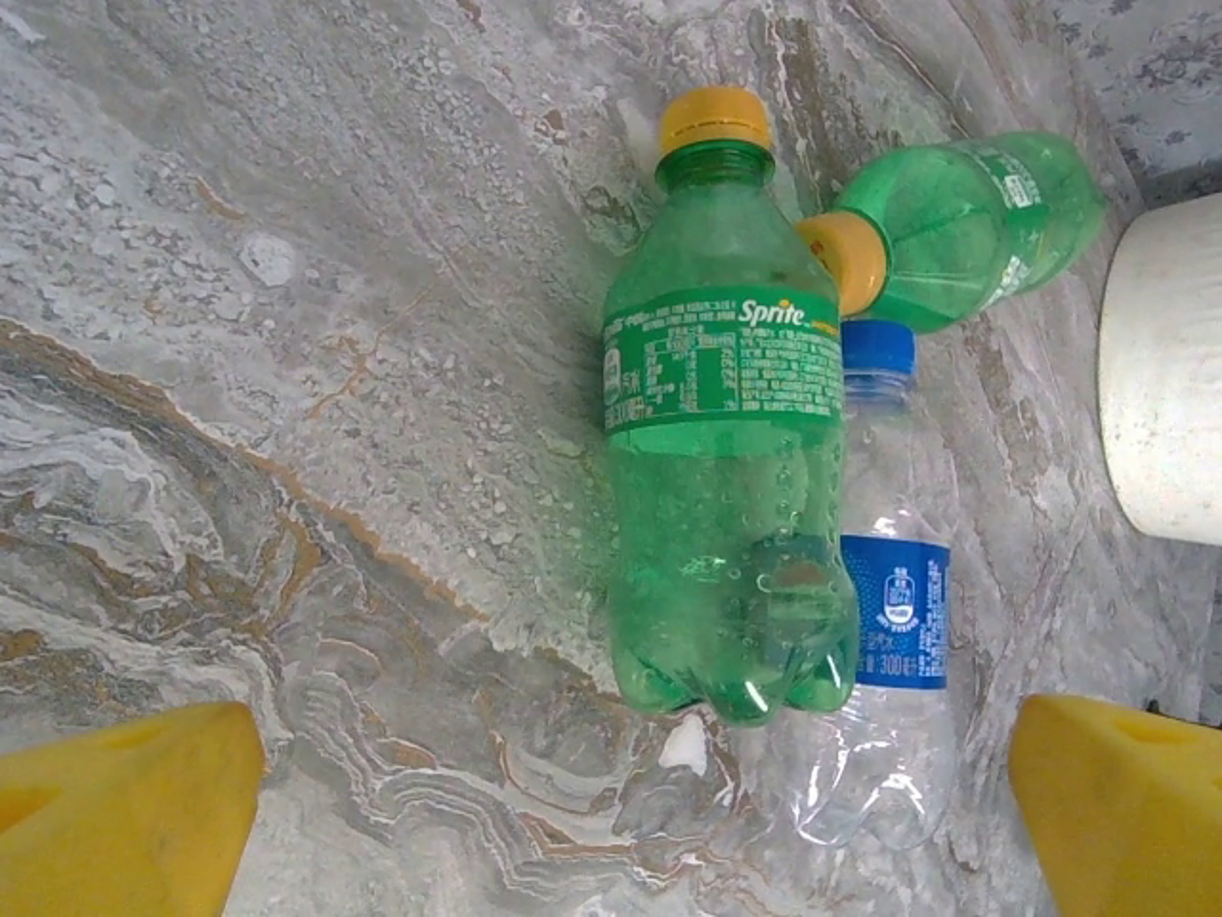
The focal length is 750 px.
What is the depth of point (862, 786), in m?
0.226
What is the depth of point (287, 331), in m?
0.156
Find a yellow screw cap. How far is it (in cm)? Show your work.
Location: (842, 239)
Opposite edges: (829, 215), (873, 299)
Size in pixels = √((873 - 829)² + (299 - 215)²) = 95 px
Physical size ≈ 2.7 cm
Depth = focal length × physical size / size in pixels = 750 × 2.7 / 95 = 21.3 cm
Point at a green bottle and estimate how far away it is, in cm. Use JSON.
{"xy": [732, 600], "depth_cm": 16.8}
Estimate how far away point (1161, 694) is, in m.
0.536
